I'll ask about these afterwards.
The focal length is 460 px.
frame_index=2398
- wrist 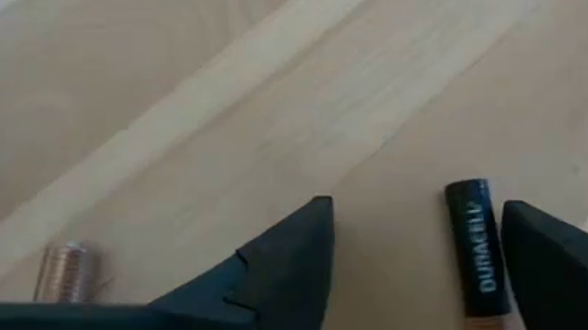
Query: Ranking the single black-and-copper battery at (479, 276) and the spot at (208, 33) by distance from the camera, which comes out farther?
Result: The spot at (208, 33).
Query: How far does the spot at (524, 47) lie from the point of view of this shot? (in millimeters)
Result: About 111 mm.
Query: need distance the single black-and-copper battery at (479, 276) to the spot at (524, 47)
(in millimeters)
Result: About 60 mm.
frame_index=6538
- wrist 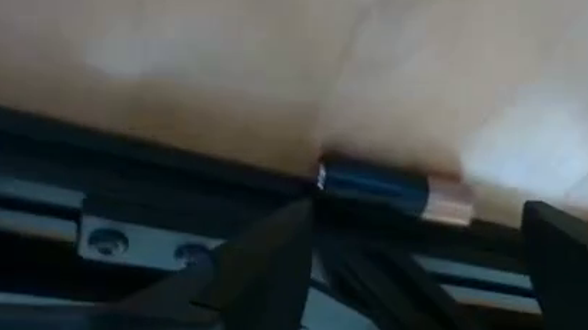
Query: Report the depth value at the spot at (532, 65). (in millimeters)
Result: About 111 mm.
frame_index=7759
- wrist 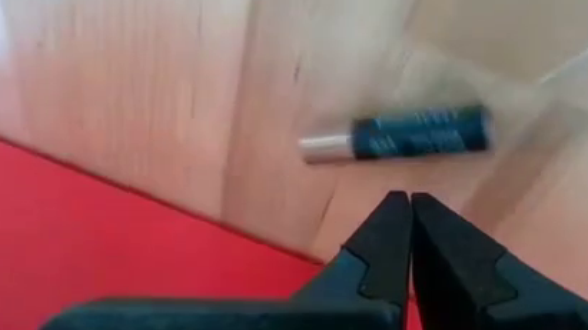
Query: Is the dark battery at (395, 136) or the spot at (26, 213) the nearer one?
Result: The dark battery at (395, 136).
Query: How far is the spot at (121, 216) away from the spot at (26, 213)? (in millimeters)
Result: About 24 mm.
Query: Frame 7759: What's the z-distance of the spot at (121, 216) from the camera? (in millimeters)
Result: About 145 mm.
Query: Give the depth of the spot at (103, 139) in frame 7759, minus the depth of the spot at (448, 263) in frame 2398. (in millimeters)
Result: 41 mm.
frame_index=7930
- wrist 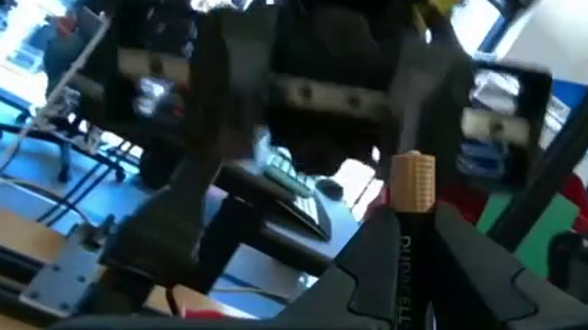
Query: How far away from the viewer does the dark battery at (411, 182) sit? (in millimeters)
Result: About 95 mm.
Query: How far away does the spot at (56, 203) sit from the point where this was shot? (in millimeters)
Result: About 2264 mm.
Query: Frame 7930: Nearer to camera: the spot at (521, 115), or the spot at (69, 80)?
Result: The spot at (521, 115).
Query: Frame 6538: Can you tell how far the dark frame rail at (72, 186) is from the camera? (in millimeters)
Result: About 116 mm.
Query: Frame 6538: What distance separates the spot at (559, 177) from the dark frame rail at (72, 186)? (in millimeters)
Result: About 139 mm.
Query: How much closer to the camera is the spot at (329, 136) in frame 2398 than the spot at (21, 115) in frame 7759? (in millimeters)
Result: 39 mm.
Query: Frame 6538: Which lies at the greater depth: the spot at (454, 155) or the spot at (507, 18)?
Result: The spot at (454, 155).
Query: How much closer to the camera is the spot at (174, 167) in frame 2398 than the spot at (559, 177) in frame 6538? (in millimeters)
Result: 28 mm.
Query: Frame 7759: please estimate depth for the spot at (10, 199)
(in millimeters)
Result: About 143 mm.
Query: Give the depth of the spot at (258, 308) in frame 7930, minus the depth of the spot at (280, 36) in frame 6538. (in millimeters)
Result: 2007 mm.
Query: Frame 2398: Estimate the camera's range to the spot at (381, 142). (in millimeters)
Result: About 109 mm.
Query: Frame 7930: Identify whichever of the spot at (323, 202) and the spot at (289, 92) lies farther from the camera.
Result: The spot at (323, 202).
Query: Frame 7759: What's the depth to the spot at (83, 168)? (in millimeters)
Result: About 156 mm.
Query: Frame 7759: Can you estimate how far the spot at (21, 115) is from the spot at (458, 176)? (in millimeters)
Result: About 128 mm.
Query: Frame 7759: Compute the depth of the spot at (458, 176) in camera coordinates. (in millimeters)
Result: About 107 mm.
